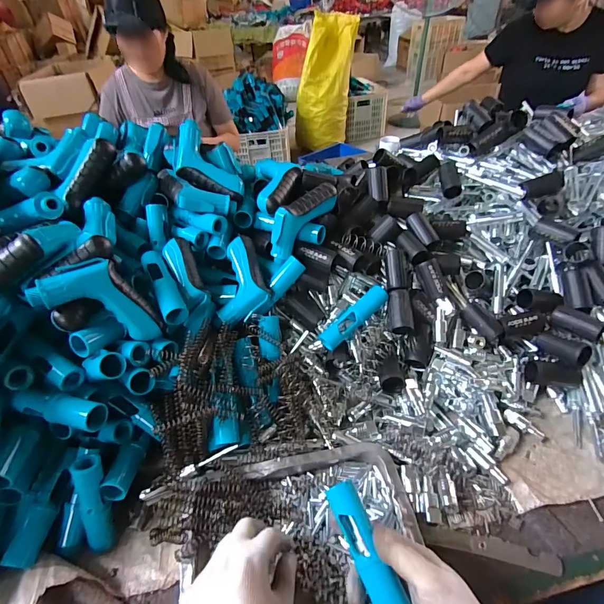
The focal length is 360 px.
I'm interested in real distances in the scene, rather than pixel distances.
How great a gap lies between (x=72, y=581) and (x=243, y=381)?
27.4cm

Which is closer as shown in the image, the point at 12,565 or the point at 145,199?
the point at 12,565

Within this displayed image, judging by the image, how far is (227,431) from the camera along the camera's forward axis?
1.461 feet

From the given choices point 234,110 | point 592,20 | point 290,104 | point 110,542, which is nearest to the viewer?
point 110,542

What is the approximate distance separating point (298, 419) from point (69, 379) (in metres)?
0.28

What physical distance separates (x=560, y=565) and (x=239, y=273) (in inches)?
19.85

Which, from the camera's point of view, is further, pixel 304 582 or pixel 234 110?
pixel 234 110

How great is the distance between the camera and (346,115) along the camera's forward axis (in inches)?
101.21

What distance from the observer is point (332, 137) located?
2.54 metres

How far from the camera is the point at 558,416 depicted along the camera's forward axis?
1.690 ft

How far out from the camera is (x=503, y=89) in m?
1.53

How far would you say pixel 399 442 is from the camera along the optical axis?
18.79 inches

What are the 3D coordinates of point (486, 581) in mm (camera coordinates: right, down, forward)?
(195, 294, 382)

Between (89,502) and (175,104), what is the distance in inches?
50.38

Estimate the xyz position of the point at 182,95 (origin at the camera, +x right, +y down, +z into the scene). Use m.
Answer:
(-0.414, -0.719, 1.262)

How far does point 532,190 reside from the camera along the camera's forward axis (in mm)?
628

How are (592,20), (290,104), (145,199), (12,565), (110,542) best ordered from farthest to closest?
1. (290,104)
2. (592,20)
3. (145,199)
4. (110,542)
5. (12,565)

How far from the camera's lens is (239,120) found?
2.24m

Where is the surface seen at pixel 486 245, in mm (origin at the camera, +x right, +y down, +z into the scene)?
(329, -101, 647)

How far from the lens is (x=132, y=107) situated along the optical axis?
123.4cm

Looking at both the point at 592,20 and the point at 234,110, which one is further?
the point at 234,110

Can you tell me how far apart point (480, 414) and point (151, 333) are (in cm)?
44.5

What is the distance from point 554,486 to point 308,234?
458 mm
